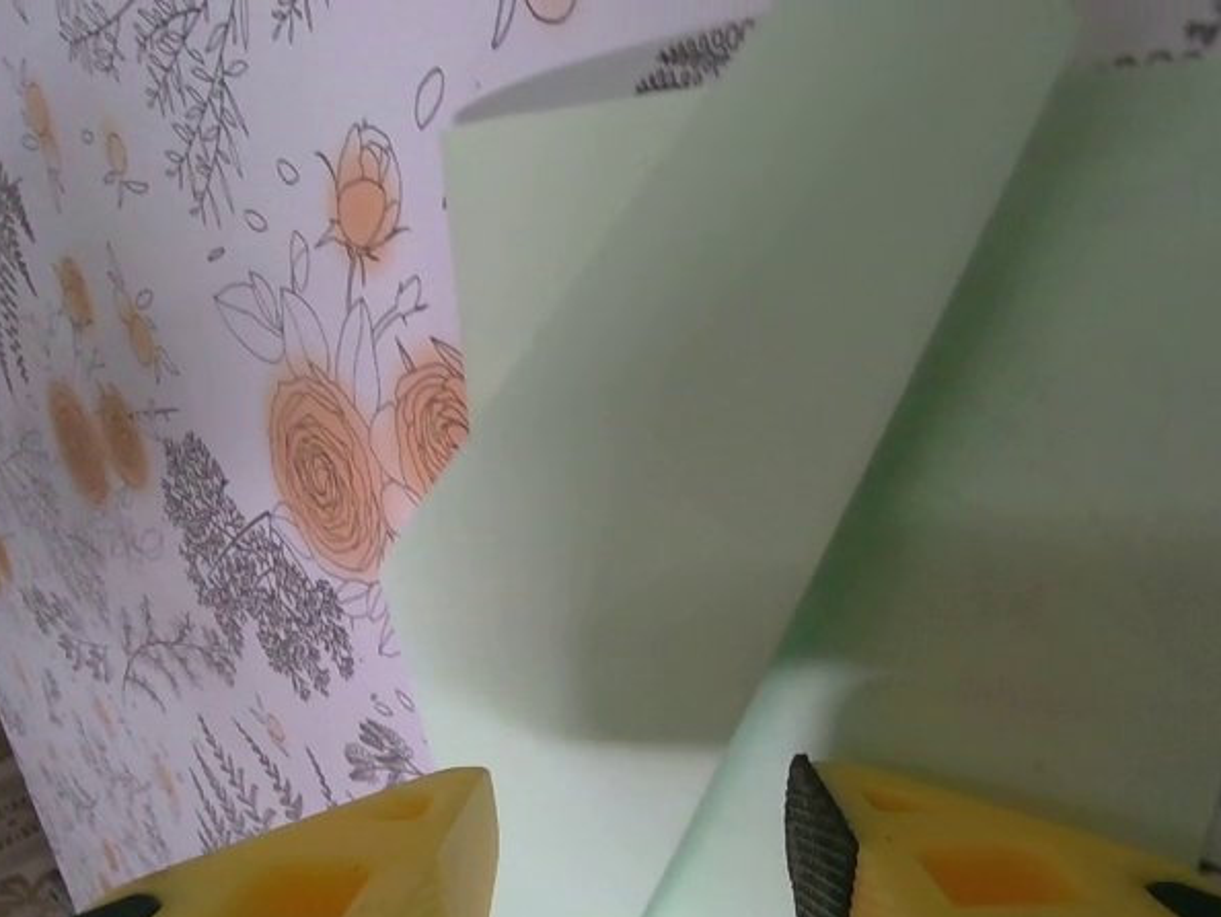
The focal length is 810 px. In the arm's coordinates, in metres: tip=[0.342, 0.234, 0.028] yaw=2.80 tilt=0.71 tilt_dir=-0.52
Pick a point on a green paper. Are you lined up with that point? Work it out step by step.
Green paper: pixel (1034, 615)
Going straight down, the gripper lands at: (708, 748)
Offset right in the image ≈ 0.035 m
Offset up in the image ≈ 0.028 m
Image right, in the arm's axes = (cos(yaw), sin(yaw)) = (cos(2.80), sin(2.80)) = (-0.942, 0.335)
Image up, in the arm's axes = (-sin(yaw), cos(yaw)) = (-0.335, -0.942)
Move = offset right × image right + offset up × image up = 0.035 × (-0.942, 0.335) + 0.028 × (-0.335, -0.942) = (-0.042, -0.015) m
Goal = tip + move = (0.342, 0.234) + (-0.042, -0.015) = (0.300, 0.219) m
Length of the move = √((-0.042)² + (-0.015)²) = 0.045 m
Lined up (within 0.02 m)? 0.045 ≥ 0.02, so no
